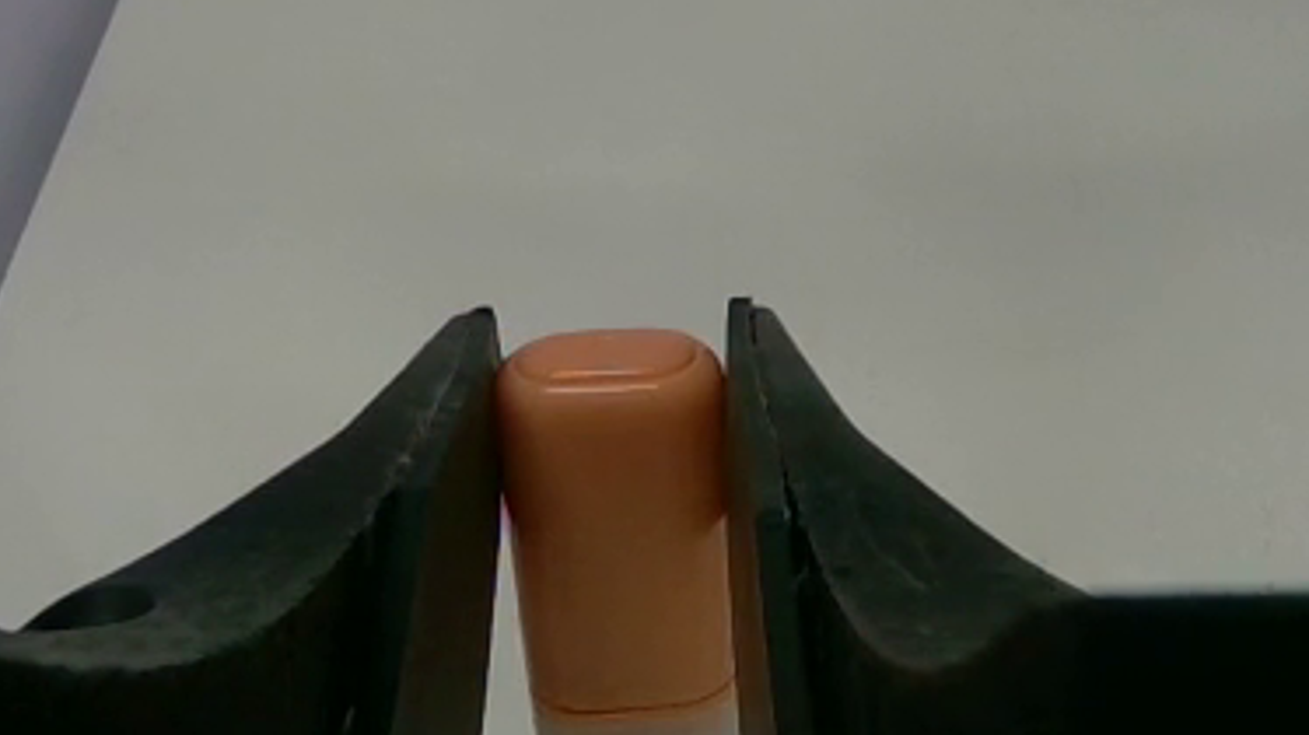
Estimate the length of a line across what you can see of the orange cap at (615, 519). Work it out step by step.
Actual size: about 4.2 cm
Edge pixels: (608, 330), (622, 708)
Size in the image = sqrt((622 - 608)^2 + (708 - 330)^2) = 378 px
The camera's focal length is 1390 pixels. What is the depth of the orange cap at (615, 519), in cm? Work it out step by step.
Distance = focal length * actual size / size in the image = 1390 * 4.2 / 378 = 15.4 cm
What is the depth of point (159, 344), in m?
0.532
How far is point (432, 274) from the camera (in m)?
0.455
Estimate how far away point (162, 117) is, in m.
0.597
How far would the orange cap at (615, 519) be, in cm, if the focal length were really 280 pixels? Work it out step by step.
Distance = focal length * actual size / size in the image = 280 * 4.2 / 378 = 3.1 cm
